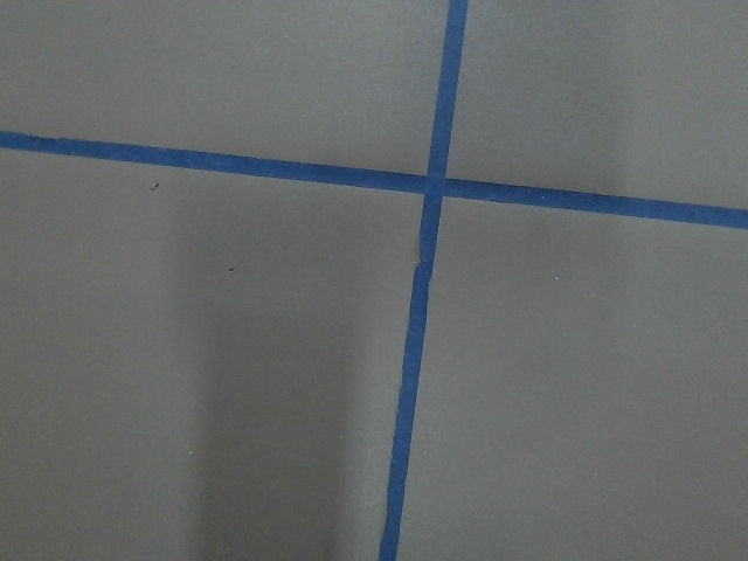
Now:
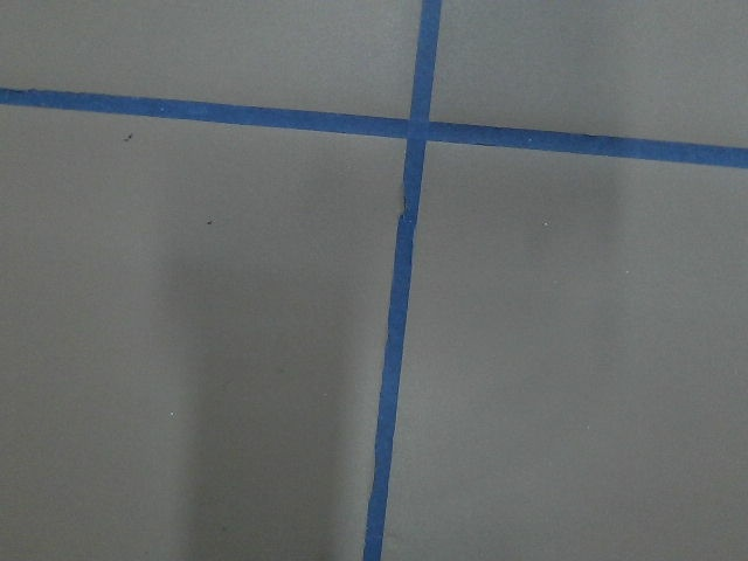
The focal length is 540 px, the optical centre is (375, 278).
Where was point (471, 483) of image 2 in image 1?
[480, 526]
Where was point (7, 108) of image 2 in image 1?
[38, 155]
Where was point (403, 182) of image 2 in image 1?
[420, 236]
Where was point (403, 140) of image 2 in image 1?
[421, 195]
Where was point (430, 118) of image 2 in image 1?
[447, 175]
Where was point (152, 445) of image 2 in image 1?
[171, 483]
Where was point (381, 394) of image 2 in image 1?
[395, 438]
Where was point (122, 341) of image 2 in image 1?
[144, 382]
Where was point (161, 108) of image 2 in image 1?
[188, 159]
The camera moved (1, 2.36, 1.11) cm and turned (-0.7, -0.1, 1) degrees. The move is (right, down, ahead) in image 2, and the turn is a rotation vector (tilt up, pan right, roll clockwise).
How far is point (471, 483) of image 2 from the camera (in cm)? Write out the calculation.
In image 1: (480, 526)
Lens distortion: small
Without the rotation = (480, 526) rotated by (0.7, 0.1, -1) degrees = (485, 516)
Shift in y = 516 - 483 = 33 px
Pixels from centre = 516 - 278 = 238 px
Depth = (focal length · move down - pixels from centre · move ahead) / shift = (540 · 2.36 - 238 · 1.11) / 33 = (1274.4 - 264.18) / 33 = 1010.22 / 33 = 30.6 cm
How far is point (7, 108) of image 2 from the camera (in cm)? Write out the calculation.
In image 1: (38, 155)
Lens distortion: small
Without the rotation = (38, 155) rotated by (0.7, 0.1, -1) degrees = (36, 154)
Shift in y = 154 - 108 = 46 px
Pixels from centre = 154 - 278 = -124 px
Depth = (focal length · move down - pixels from centre · move ahead) / shift = (540 · 2.36 - (-124) · 1.11) / 46 = (1274.4 - (-137.64)) / 46 = 1412.04 / 46 = 30.7 cm
